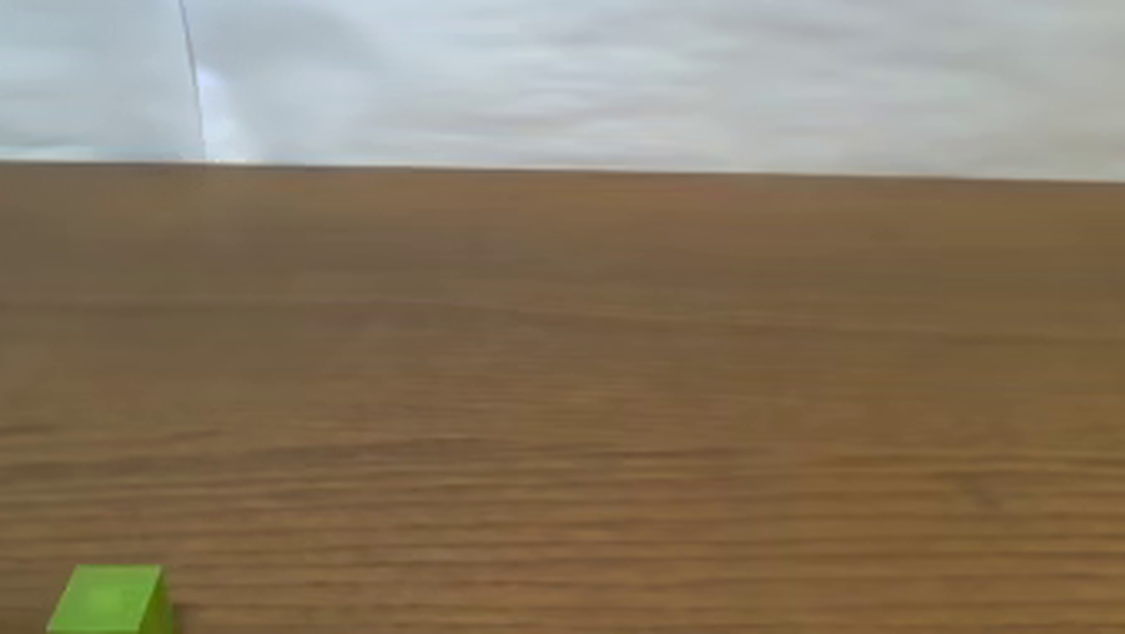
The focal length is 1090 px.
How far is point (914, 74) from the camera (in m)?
0.59
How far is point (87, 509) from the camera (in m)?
0.39
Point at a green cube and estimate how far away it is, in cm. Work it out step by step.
Position in the image: (114, 629)
Opposite edges: (48, 629), (174, 629)
Size in the image = 174 - 48 = 126 px
True size: about 3.5 cm
Distance from the camera = focal length * true size / size in the image = 1090 * 3.5 / 126 = 30.3 cm
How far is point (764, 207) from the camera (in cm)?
59.5
